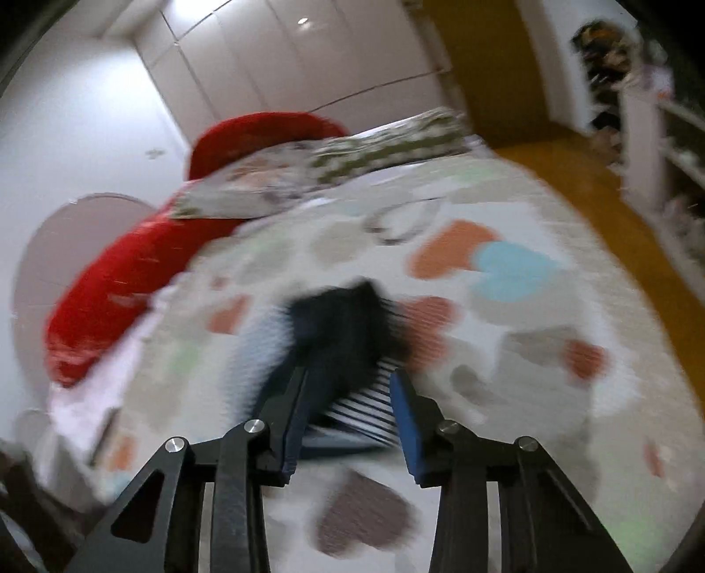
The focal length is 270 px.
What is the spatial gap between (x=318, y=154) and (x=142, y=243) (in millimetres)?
566

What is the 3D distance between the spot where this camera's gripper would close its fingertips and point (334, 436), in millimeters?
78

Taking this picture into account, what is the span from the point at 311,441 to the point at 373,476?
0.053m

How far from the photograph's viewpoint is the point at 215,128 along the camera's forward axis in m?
0.617

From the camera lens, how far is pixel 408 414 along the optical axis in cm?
8.6

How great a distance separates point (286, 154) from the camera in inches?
28.96

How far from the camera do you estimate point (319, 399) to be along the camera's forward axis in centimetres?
17.8

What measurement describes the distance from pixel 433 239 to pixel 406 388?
256 millimetres

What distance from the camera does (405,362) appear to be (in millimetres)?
221

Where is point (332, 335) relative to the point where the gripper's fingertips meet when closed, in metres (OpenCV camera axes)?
(-0.012, -0.013, 0.074)

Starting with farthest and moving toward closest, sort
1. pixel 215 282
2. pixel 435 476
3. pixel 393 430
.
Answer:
pixel 215 282 > pixel 393 430 > pixel 435 476

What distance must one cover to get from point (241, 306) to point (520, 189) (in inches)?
18.58

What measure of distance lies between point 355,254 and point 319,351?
0.196m

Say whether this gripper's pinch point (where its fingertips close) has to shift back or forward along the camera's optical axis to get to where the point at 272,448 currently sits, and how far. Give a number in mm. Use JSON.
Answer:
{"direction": "back", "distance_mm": 58}

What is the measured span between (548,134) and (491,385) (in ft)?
9.418

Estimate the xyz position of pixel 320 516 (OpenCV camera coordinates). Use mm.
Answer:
(-20, 155, 152)

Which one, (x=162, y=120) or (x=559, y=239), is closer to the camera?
(x=559, y=239)

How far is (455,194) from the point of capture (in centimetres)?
37.1

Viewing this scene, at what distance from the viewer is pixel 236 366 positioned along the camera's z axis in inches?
12.10

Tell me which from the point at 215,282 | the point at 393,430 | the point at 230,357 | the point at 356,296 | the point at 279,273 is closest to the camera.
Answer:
the point at 393,430

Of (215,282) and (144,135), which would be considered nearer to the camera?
(215,282)

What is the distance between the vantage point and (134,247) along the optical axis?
23.81 inches

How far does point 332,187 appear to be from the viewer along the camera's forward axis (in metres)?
0.626

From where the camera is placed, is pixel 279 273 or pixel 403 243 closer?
pixel 403 243

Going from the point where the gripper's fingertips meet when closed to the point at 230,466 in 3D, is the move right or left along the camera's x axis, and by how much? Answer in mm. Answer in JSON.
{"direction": "left", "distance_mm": 33}

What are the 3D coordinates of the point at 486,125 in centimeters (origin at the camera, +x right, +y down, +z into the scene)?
(125.7, -162.3, 183.0)

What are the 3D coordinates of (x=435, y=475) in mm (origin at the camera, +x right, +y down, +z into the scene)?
(25, 49, 63)
